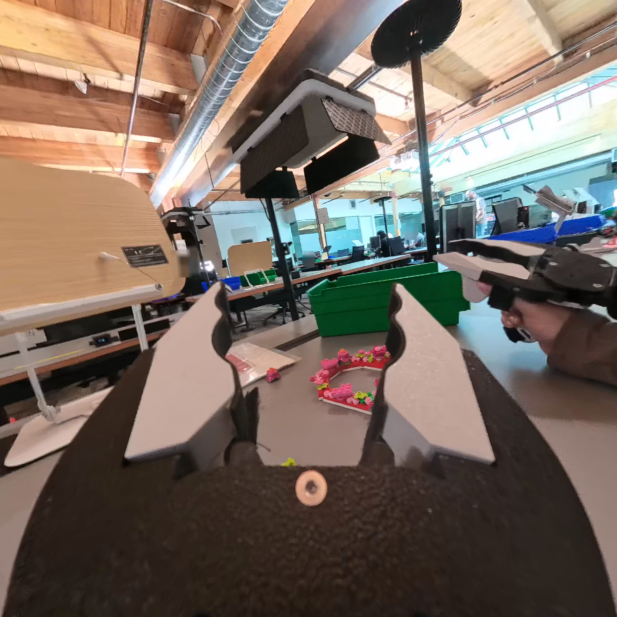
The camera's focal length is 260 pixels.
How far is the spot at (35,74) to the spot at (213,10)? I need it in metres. About 2.17 metres
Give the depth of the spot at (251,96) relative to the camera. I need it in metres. About 3.01 metres
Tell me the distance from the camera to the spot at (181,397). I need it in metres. About 0.07 metres
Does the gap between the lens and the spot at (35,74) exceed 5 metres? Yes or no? No
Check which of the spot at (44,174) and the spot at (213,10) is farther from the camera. The spot at (213,10)
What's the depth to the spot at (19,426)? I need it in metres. About 0.39 metres
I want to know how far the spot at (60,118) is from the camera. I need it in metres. About 3.25 metres
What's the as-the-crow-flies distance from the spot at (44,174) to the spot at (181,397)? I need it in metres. About 0.53 metres
